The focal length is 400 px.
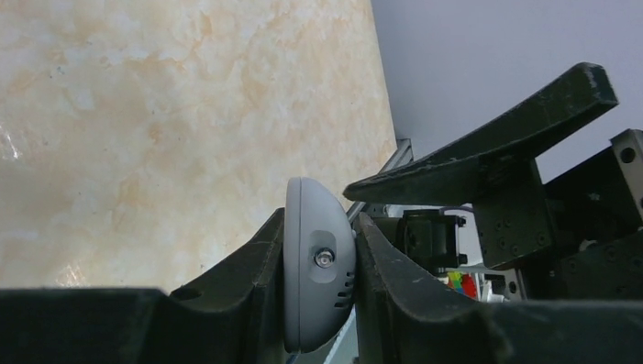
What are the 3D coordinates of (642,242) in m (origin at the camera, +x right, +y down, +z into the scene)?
(0.113, 0.021, 0.138)

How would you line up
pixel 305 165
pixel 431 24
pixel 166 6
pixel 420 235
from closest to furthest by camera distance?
pixel 166 6, pixel 305 165, pixel 420 235, pixel 431 24

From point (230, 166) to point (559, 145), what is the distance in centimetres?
61.8

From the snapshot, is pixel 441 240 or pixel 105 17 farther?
pixel 441 240

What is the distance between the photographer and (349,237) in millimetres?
109

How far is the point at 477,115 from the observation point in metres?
0.752

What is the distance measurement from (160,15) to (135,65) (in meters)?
0.050

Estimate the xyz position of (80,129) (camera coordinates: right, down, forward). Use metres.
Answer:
(-0.151, -0.033, 0.245)

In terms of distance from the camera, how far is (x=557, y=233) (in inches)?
7.00

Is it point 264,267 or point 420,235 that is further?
point 420,235

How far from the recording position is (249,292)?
0.253ft

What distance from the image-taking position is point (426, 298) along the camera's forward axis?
0.247ft

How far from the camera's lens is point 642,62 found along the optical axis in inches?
23.76

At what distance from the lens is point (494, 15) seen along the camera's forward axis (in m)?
0.664

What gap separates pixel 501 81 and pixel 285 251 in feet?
2.350

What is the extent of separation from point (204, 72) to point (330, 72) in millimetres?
240

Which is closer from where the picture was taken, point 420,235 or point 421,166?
point 421,166

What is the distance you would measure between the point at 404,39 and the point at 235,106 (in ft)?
1.609

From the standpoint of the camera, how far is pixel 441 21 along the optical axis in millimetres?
705

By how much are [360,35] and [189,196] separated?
43.6 cm

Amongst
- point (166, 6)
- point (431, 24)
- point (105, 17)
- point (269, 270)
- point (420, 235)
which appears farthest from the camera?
point (431, 24)

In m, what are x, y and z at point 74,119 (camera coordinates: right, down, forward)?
(-0.153, -0.039, 0.242)

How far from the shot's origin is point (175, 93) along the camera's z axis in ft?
1.017
